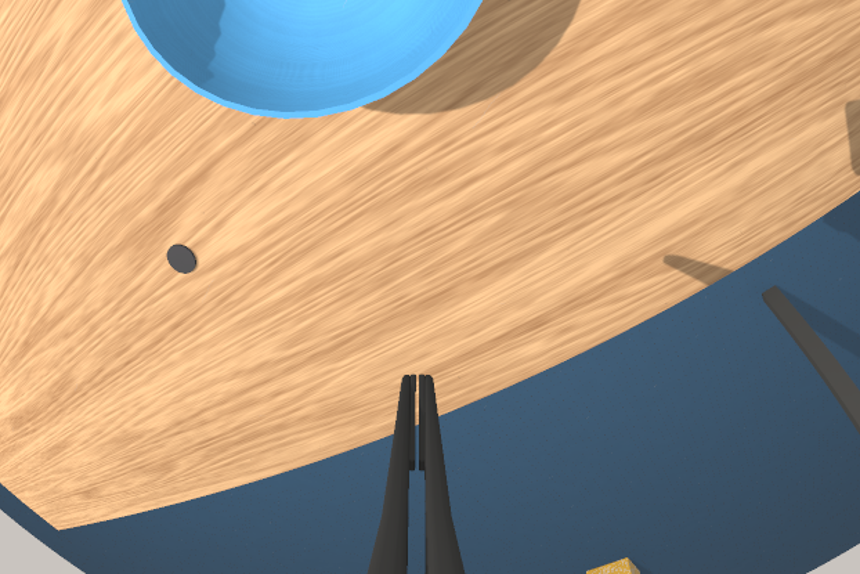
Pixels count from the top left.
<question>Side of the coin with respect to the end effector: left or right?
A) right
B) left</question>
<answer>B</answer>
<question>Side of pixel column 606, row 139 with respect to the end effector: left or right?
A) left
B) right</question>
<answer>B</answer>
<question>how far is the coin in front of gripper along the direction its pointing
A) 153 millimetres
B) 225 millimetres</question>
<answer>A</answer>
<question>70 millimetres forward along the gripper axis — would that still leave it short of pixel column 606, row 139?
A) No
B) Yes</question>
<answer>B</answer>
